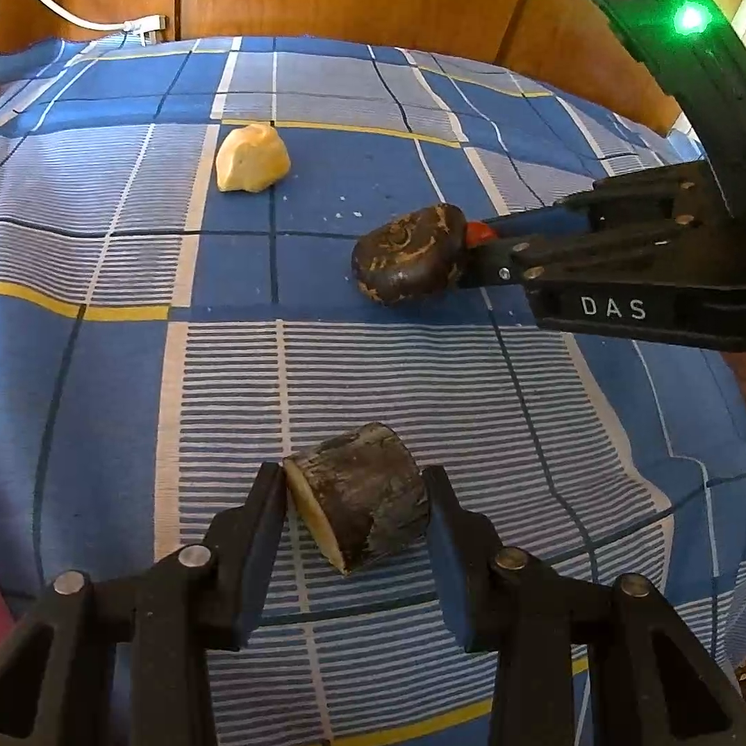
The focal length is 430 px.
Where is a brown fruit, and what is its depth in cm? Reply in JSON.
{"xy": [410, 255], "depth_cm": 15.2}
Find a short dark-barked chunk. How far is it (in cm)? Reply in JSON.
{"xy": [365, 515], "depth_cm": 9.6}
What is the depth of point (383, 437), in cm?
10.9
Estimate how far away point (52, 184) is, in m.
0.18
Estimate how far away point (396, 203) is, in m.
0.22
